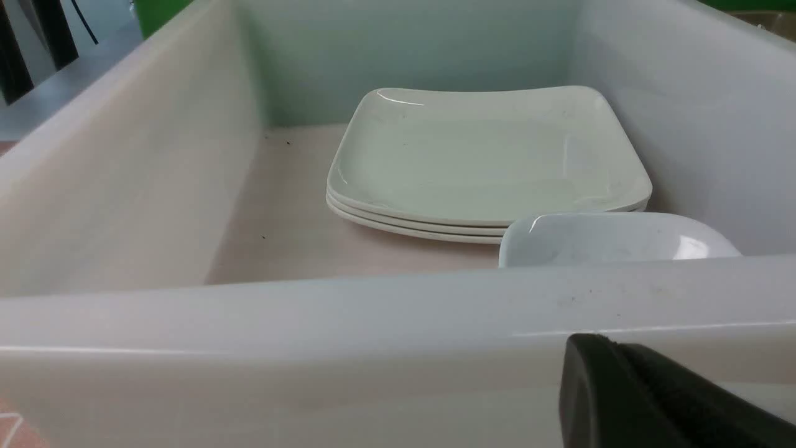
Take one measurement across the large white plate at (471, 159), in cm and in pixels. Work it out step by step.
Actual span ≈ 23.6 cm
Opposite edges: (335, 159), (636, 155)
Span in the image = sqrt((636 - 335)^2 + (159 - 155)^2) = 301 px
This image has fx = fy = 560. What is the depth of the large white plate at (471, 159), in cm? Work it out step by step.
Distance from the camera = focal length * actual span / span in the image = 560 * 23.6 / 301 = 43.9 cm
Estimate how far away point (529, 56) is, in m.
0.578
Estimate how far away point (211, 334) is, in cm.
15.0
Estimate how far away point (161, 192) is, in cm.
34.9
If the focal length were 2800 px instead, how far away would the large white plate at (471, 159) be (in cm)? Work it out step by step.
Distance from the camera = focal length * actual span / span in the image = 2800 * 23.6 / 301 = 219.5 cm
